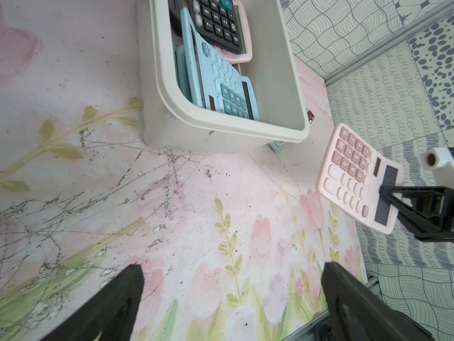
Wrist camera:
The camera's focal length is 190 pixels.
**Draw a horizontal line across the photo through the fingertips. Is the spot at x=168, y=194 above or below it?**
Above

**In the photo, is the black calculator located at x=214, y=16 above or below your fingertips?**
Above

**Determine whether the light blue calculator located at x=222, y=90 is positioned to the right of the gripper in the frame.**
Nope

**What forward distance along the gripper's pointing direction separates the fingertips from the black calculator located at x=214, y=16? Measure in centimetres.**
28.5 centimetres

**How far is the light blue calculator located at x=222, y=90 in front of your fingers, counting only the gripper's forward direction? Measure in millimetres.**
205 millimetres

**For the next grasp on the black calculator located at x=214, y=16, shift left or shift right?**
Left

